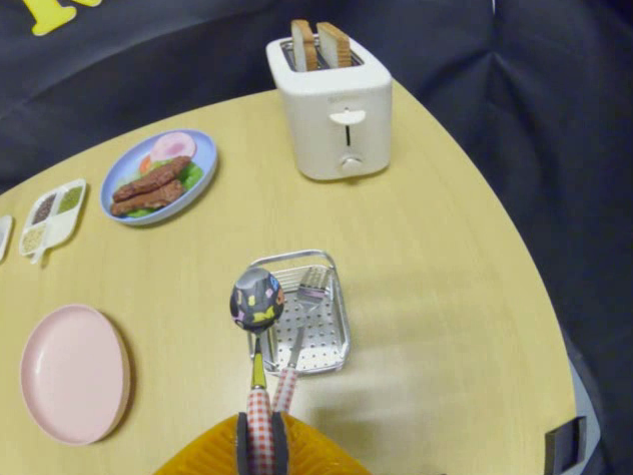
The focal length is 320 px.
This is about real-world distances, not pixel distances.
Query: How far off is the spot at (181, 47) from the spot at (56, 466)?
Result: approximately 35.6 in
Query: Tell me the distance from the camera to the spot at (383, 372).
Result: approximately 11.3 in
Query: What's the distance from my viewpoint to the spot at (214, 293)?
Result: approximately 13.9 in
